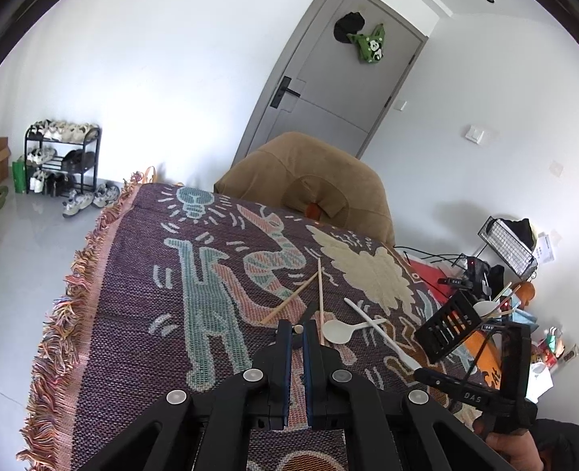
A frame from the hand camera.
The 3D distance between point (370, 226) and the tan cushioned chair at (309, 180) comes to 23.4 cm.
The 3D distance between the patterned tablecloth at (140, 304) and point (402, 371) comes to 36.1 cm.
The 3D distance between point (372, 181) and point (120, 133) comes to 159.5 cm.
